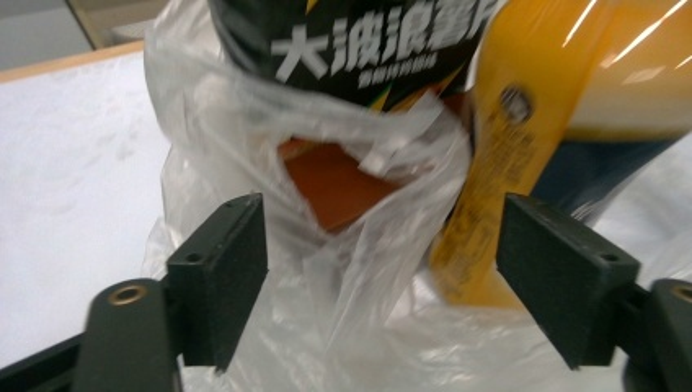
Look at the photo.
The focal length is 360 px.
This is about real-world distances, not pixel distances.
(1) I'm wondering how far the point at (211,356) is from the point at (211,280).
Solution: 0.6 inches.
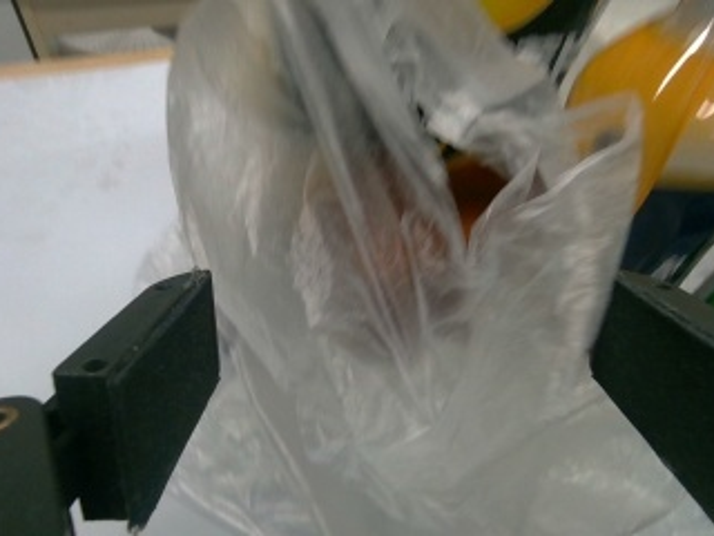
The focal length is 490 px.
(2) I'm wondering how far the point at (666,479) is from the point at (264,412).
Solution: 5.7 inches.
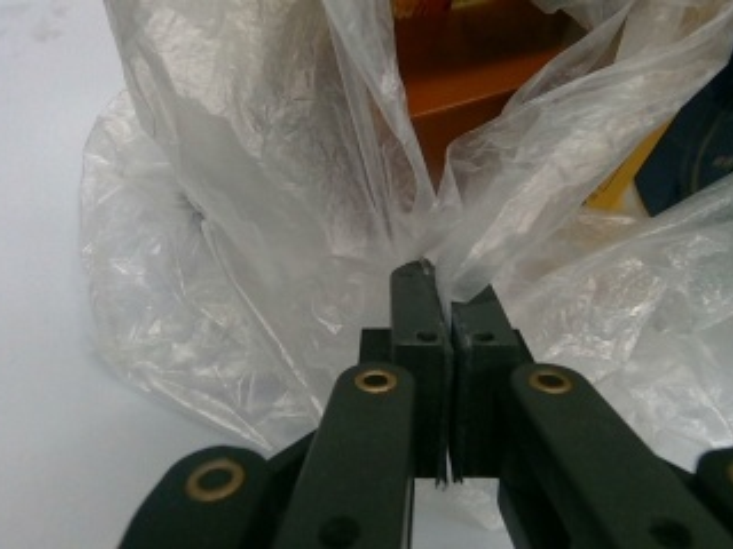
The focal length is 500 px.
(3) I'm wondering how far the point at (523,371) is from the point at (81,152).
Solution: 7.5 inches.
